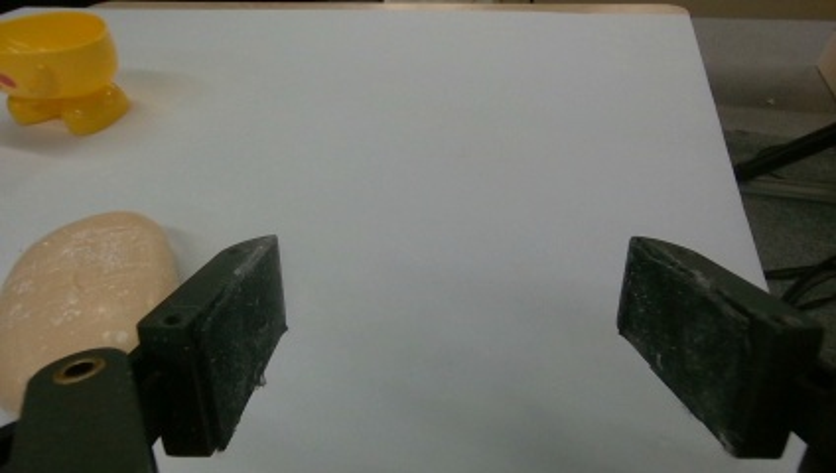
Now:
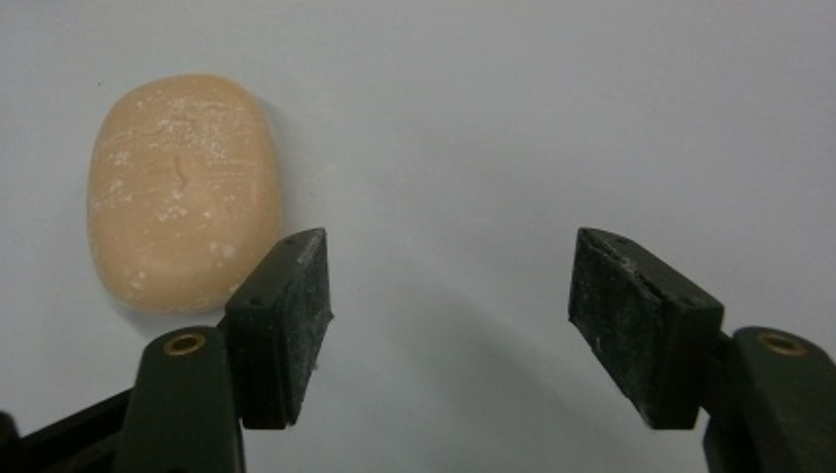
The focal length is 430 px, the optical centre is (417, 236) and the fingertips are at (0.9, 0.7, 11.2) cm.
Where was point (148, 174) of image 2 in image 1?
[47, 292]
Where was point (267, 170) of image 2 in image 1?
[162, 268]
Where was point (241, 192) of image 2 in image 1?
[135, 286]
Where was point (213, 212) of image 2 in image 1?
[107, 307]
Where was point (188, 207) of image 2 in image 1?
[82, 308]
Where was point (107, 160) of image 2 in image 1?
[10, 292]
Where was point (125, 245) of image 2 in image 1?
[18, 355]
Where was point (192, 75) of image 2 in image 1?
[97, 215]
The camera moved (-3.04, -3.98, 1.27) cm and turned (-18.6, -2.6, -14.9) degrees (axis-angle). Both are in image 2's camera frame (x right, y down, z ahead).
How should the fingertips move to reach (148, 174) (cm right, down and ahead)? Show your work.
In image 1: (47, 292)
Lens distortion: small
Without the rotation = (47, 292) rotated by (18.6, 2.6, 14.9) degrees = (80, 56)
Shift in y = 56 - 174 = -118 px
Pixels from centre = 56 - 236 = -180 px
Depth = (focal length * move down - pixels from centre * move ahead) / shift = (430 * (-3.98) - (-180) * 1.27) / (-118) = (-1711.4 - (-228.6)) / (-118) = -1482.8 / (-118) = 12.6 cm
Right of the camera = (x - centre x) * depth / focal length = (148 - 417) * 12.6 / 430 = -7.9 cm
Down from the camera = (y - centre y) * depth / focal length = (174 - 236) * 12.6 / 430 = -1.8 cm
Offset = (right, down, depth) - fingertips = (-7.9, -1.8, 12.6) - (0.9, 0.7, 11.2) = (-8.8, -2.5, 1.4) cm
Would closing now pinch that exact spot? no
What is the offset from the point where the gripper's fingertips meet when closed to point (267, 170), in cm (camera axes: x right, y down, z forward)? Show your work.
In image 1: (162, 268)
Lens distortion: small
Without the rotation = (162, 268) rotated by (18.6, 2.6, 14.9) degrees = (194, 61)
Shift in y = 61 - 170 = -109 px
Pixels from centre = 61 - 236 = -175 px
Depth = (focal length * move down - pixels from centre * move ahead) / shift = (430 * (-3.98) - (-175) * 1.27) / (-109) = (-1711.4 - (-222.25)) / (-109) = -1489.15 / (-109) = 13.7 cm
Right of the camera = (x - centre x) * depth / focal length = (267 - 417) * 13.7 / 430 = -4.8 cm
Down from the camera = (y - centre y) * depth / focal length = (170 - 236) * 13.7 / 430 = -2.1 cm
Offset = (right, down, depth) - fingertips = (-4.8, -2.1, 13.7) - (0.9, 0.7, 11.2) = (-5.7, -2.8, 2.5) cm
Would closing now pinch that exact spot? no
